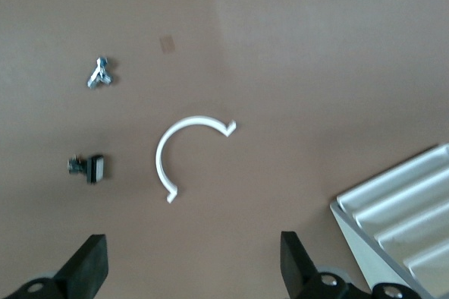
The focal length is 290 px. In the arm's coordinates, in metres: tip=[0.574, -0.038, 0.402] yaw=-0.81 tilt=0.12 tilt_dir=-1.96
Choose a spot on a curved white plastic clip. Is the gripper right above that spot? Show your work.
Curved white plastic clip: at (199, 120)
Spot straight below the gripper: (197, 118)
Offset right in the image ≈ 0.002 m
Offset up in the image ≈ -0.003 m
Image right, in the arm's axes = (cos(yaw), sin(yaw)) = (cos(-0.81), sin(-0.81)) = (0.689, -0.724)
Image up, in the arm's axes = (-sin(yaw), cos(yaw)) = (0.724, 0.689)
Move = offset right * image right + offset up * image up = 0.002 * (0.689, -0.724) + (-0.003) * (0.724, 0.689) = (-0.001, -0.004) m
Target = tip + move = (0.574, -0.038) + (-0.001, -0.004) = (0.573, -0.042) m
Distance to move = sqrt((-0.001)^2 + (-0.004)^2) = 0.004 m
Lined up (within 0.02 m)? 0.004 < 0.02, so yes
